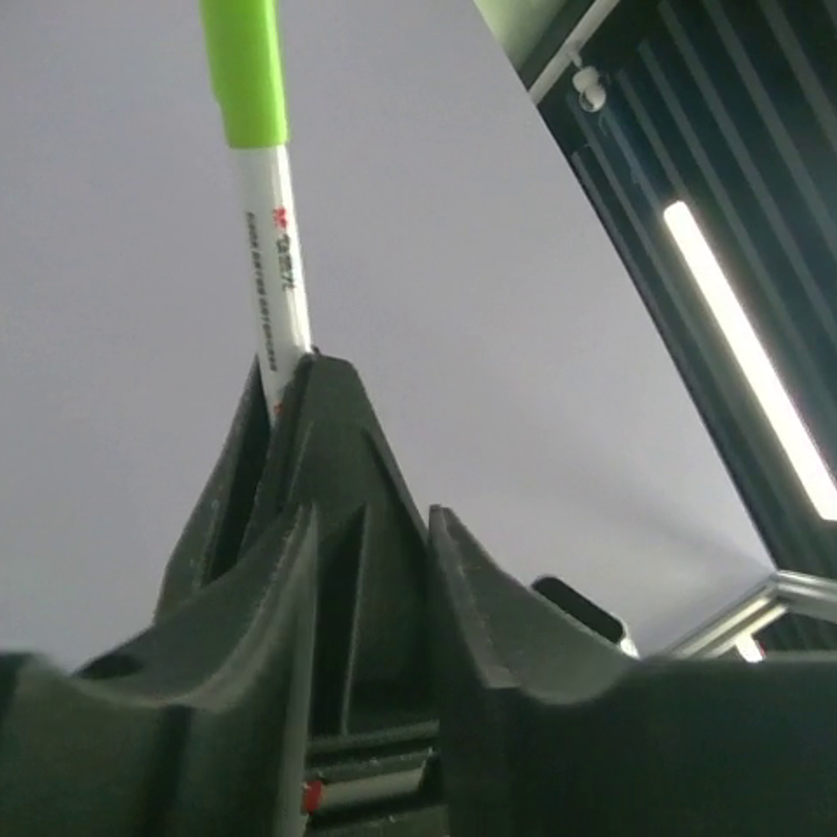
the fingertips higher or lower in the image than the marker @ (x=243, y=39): lower
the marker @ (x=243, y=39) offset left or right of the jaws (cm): left 2
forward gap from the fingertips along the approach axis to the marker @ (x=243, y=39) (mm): 45
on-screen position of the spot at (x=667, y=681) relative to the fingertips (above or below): below
